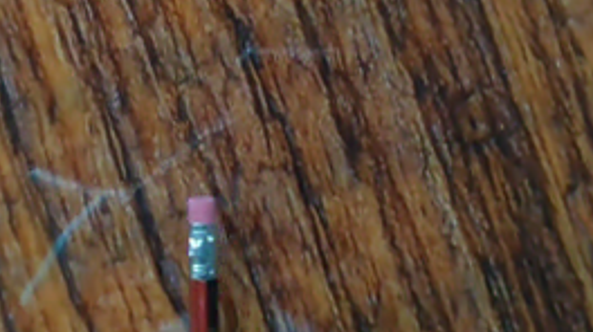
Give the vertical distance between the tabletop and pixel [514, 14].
0.0 cm.

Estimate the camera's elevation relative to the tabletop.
25.7 cm.

